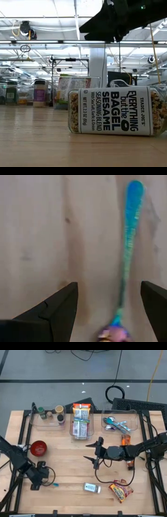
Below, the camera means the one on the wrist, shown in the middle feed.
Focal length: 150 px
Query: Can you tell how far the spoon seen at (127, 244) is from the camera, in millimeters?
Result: Around 126 mm
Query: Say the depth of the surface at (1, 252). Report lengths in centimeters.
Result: Around 11.9 cm
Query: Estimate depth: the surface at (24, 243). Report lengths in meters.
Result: Around 0.121 m
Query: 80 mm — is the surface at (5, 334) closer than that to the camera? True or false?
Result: True
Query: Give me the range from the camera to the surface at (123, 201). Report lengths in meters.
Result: Around 0.127 m
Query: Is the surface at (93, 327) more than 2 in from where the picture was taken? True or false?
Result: True
